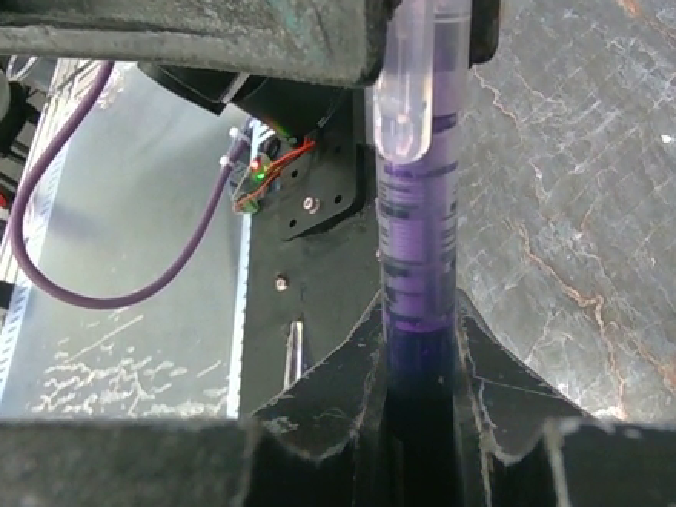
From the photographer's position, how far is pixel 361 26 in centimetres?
6.3

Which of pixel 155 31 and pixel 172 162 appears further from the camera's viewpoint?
pixel 172 162

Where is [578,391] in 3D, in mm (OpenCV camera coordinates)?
(100, 57, 267)

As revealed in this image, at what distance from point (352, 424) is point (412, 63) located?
1.60 inches

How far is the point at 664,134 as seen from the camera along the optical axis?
0.28 m

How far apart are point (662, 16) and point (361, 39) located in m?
0.30

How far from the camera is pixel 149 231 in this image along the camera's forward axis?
593 mm

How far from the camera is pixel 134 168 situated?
26.35 inches

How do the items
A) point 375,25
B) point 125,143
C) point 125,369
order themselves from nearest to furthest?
point 375,25, point 125,369, point 125,143

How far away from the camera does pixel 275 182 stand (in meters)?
0.47

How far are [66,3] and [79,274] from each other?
1.977 ft

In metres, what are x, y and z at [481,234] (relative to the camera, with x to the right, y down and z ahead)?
(0.074, -0.010, 0.335)

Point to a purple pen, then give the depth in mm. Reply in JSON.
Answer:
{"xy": [412, 272], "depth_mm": 93}

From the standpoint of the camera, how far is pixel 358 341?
10.9 centimetres

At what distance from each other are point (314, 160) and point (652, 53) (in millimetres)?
224

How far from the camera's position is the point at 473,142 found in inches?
14.30

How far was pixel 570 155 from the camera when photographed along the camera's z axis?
1.025ft

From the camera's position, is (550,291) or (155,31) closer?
(155,31)
